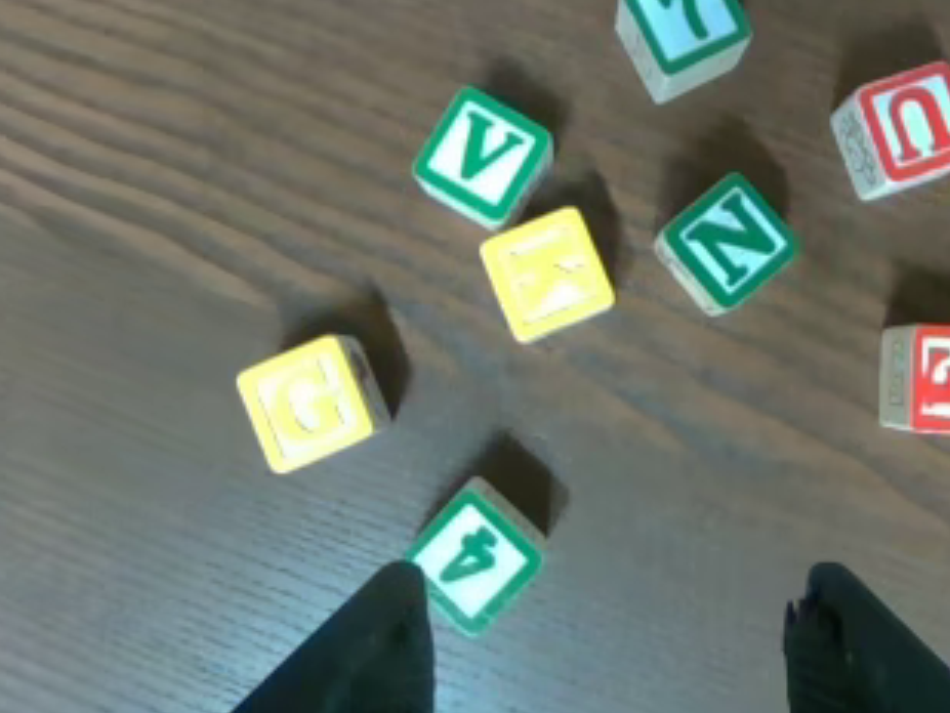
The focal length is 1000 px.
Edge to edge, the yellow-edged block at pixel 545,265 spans 3.1 cm.
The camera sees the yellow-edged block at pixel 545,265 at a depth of 28.1 cm.
